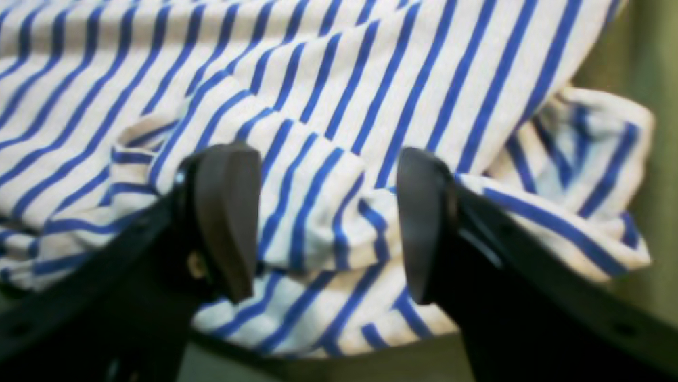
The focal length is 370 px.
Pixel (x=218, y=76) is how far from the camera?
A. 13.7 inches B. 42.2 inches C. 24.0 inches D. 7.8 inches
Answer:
D.
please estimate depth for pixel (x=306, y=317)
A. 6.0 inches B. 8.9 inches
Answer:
A.
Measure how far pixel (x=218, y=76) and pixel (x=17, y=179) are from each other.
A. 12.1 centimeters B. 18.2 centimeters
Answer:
A.
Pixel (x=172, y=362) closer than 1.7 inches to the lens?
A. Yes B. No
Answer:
B.
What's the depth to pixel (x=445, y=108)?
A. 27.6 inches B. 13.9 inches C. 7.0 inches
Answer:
C.
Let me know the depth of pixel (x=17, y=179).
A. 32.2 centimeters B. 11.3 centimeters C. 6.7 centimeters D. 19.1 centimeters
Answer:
D.
